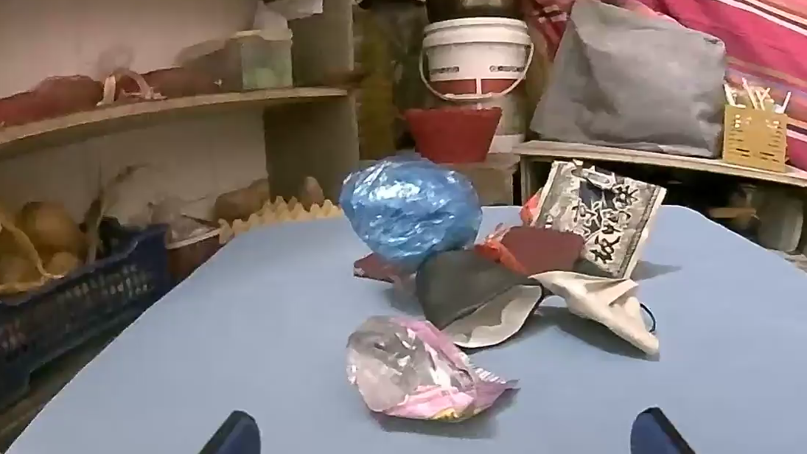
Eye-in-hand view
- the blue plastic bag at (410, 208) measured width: 0.10 metres
